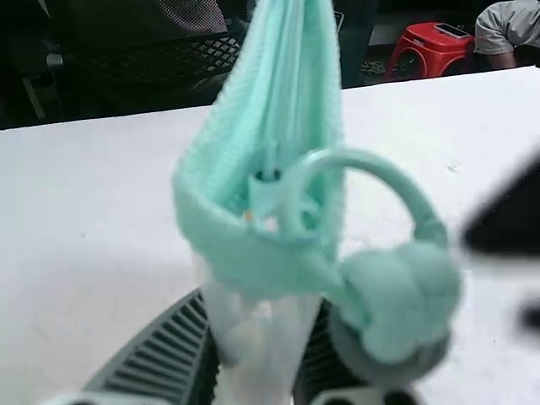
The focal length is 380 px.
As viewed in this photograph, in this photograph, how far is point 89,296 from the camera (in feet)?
0.95

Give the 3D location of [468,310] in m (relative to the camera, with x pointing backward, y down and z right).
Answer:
(-0.288, 0.081, 0.148)

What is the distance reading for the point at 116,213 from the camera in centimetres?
35.8

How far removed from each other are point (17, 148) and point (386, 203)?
0.40 meters

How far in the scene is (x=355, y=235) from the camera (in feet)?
1.12

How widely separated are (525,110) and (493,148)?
0.12 meters

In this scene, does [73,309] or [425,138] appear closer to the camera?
[73,309]

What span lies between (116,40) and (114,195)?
365 millimetres

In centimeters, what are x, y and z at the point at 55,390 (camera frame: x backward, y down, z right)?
(-23.8, 11.7, -13.6)

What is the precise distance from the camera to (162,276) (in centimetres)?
30.6

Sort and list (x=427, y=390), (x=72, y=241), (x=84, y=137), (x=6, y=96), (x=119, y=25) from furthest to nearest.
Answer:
(x=6, y=96)
(x=119, y=25)
(x=84, y=137)
(x=72, y=241)
(x=427, y=390)

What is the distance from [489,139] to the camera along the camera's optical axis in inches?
18.23

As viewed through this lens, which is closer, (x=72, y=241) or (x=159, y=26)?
(x=72, y=241)

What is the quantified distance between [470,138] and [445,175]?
9.0 cm

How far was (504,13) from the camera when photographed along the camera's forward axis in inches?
48.45

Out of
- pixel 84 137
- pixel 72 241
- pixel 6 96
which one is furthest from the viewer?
pixel 6 96

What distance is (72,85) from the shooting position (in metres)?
0.64

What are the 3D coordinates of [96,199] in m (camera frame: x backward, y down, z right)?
(-0.371, -0.003, -0.170)

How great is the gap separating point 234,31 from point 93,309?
1.931ft

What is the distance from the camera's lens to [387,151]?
44.1 cm

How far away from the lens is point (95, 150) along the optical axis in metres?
0.43

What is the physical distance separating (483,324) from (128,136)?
0.40 m
